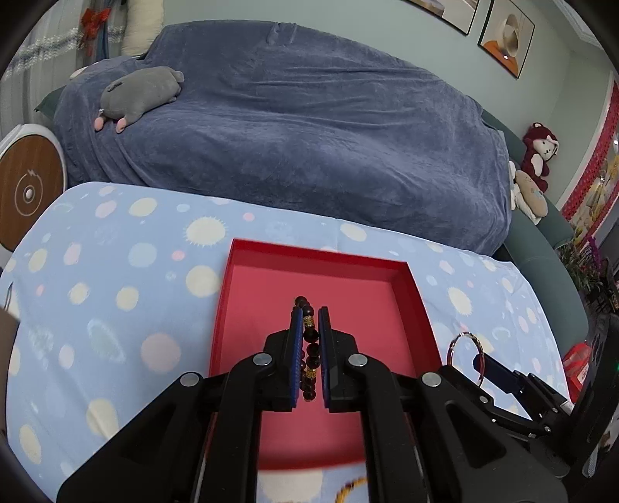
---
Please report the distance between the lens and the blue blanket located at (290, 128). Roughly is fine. 82 centimetres
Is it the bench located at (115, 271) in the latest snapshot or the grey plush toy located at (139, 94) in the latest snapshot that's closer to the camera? the bench
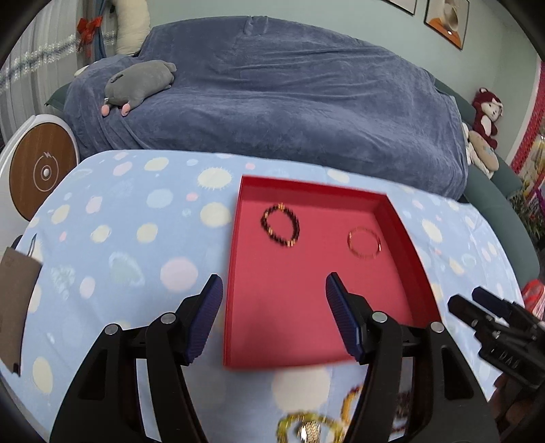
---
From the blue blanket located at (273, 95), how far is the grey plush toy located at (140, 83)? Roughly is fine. 66 centimetres
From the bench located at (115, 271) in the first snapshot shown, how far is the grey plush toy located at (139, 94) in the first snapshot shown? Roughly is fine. 85 centimetres
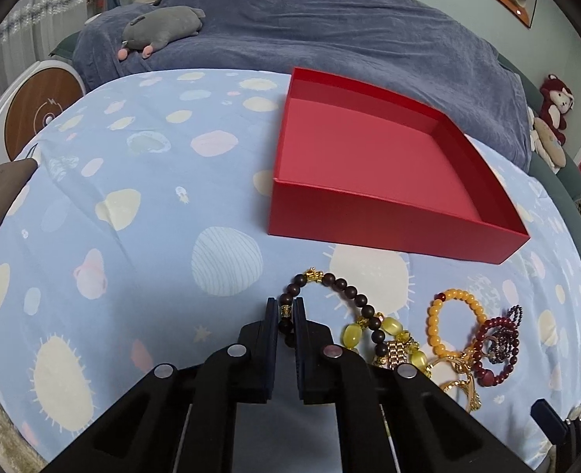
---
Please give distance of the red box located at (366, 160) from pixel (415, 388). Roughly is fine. 22 centimetres
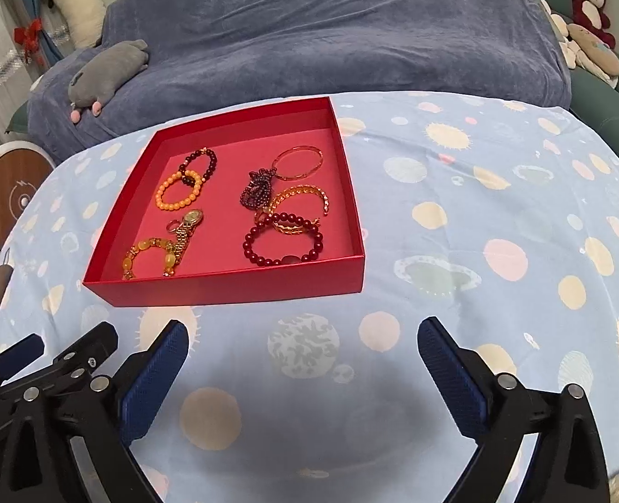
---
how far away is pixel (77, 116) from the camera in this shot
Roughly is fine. 77 centimetres
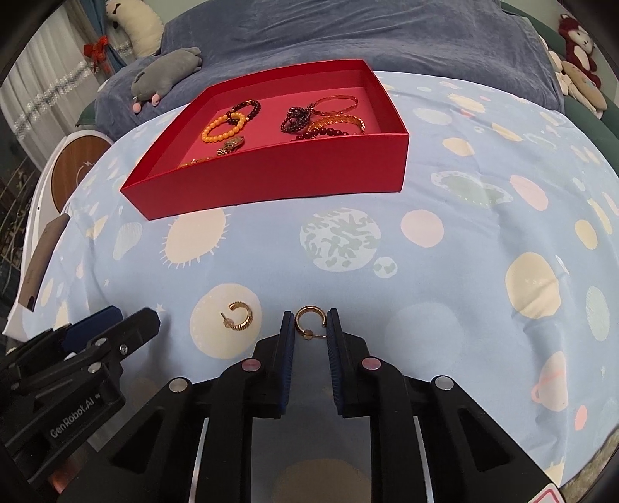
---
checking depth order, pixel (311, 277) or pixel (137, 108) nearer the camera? pixel (311, 277)
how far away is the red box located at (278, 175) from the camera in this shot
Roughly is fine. 16 centimetres
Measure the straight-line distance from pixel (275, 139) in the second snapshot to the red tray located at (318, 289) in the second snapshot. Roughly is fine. 66 centimetres
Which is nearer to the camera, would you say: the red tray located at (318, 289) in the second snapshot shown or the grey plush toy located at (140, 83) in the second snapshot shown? the red tray
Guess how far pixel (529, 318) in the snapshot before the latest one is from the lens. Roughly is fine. 18 centimetres
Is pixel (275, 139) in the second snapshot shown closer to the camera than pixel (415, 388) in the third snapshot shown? no
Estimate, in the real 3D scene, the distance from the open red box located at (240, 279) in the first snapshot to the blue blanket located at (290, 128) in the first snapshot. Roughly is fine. 73 centimetres
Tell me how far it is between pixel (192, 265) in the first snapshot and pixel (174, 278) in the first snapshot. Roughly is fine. 3 centimetres
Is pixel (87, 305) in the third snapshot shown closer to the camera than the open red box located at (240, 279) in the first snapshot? yes
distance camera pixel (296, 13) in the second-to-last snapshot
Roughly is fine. 84 centimetres
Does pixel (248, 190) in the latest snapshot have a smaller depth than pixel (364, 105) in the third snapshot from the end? yes
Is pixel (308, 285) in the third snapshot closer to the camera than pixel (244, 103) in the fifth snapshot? yes
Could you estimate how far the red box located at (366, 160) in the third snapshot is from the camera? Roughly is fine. 23 centimetres
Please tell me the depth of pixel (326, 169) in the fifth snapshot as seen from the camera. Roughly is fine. 15 centimetres
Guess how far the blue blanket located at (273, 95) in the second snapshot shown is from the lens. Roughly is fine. 90 centimetres
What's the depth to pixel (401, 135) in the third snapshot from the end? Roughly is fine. 29 centimetres
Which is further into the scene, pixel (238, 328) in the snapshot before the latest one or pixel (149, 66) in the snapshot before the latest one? pixel (149, 66) in the snapshot before the latest one
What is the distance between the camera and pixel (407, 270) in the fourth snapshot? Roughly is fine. 22 centimetres
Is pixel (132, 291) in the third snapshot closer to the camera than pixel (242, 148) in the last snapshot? yes
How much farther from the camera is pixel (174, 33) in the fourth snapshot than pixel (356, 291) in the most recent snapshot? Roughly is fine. 80 centimetres
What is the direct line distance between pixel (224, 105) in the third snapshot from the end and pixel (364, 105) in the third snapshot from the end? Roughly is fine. 19 centimetres
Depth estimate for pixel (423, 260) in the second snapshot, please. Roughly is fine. 29 centimetres
